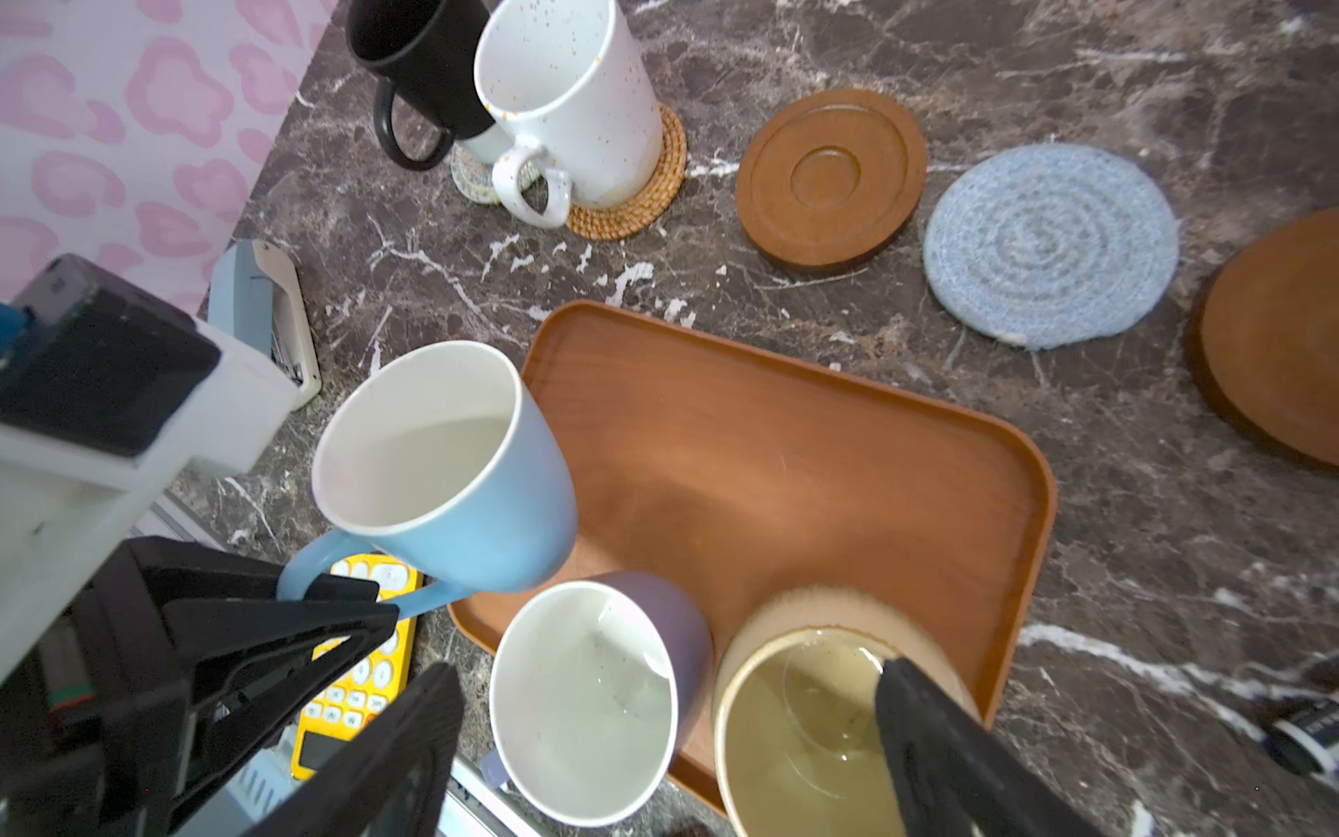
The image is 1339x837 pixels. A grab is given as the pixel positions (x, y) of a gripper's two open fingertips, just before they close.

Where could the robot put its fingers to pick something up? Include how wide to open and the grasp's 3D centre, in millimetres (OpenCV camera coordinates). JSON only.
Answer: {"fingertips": [[451, 610], [467, 473]], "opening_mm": 48, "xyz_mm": [-78, 43, 179]}

